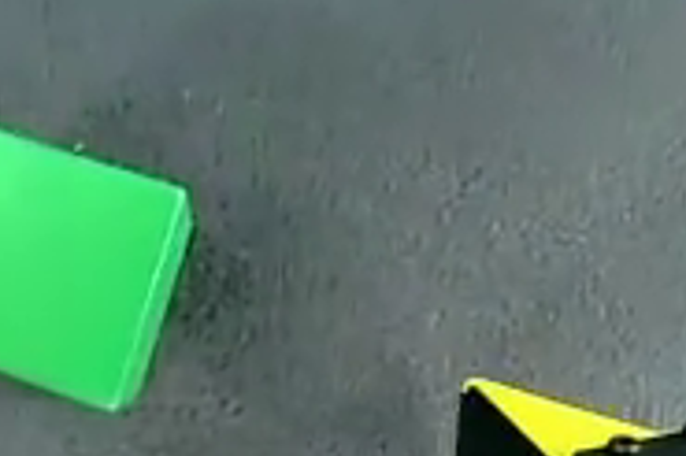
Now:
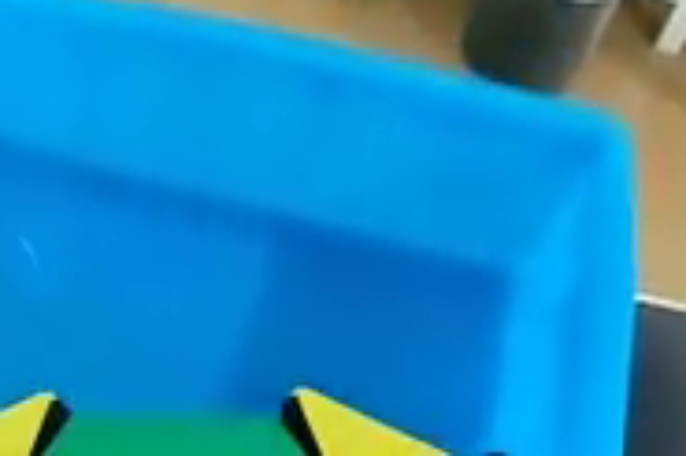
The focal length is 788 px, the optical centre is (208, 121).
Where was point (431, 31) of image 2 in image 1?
out of view
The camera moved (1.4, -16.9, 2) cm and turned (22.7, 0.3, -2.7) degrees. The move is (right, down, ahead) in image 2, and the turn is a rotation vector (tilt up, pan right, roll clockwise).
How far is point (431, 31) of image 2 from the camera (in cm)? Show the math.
Match in image 1: out of view, so can't triangulate
Estimated depth ~ 131.3 cm
